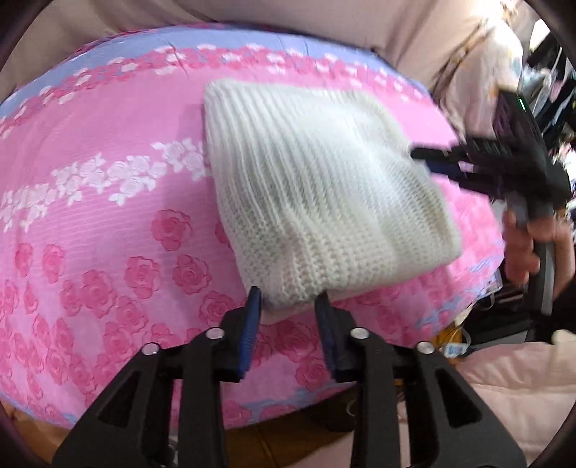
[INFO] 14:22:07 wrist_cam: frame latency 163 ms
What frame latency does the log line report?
The log line reports a frame latency of 163 ms.
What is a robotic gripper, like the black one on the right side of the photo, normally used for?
It is used for grasping and moving objects.
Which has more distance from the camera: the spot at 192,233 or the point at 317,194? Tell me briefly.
the spot at 192,233
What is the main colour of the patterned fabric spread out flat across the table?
It is mainly pink.
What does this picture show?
A black gripper's jaws reach toward a folded pale cloth lying on a pink floral fabric, with another black robotic gripper at the right.
